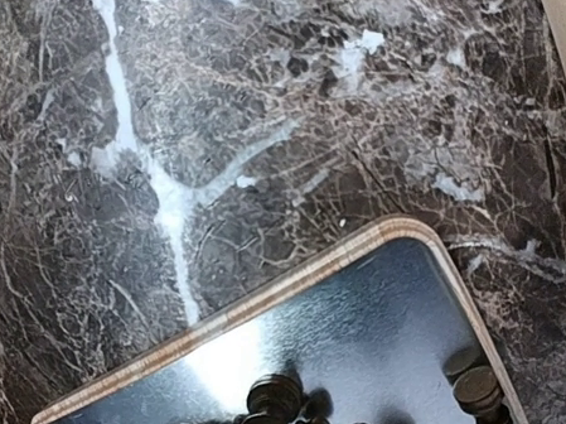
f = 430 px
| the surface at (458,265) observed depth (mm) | 121 |
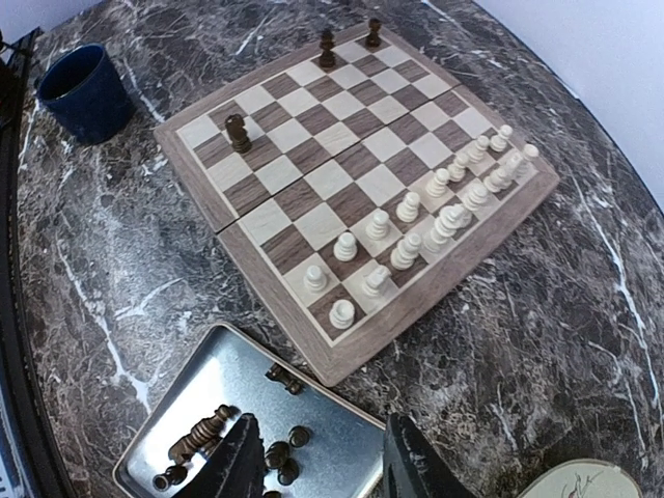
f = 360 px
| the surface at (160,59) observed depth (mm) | 385 |
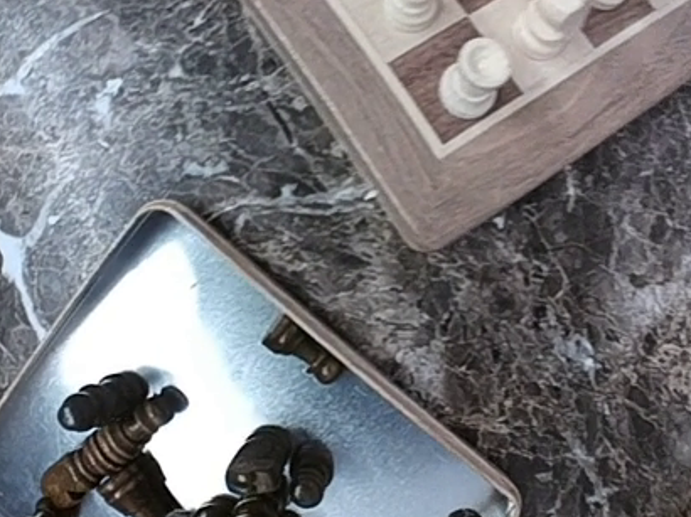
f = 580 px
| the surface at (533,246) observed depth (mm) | 192 |
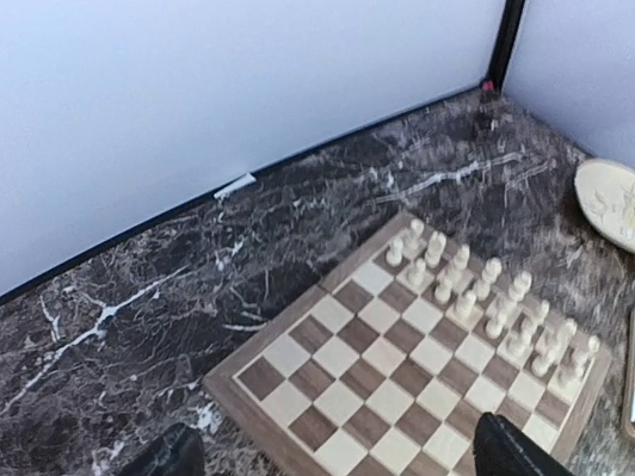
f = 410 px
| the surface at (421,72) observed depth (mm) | 641 |
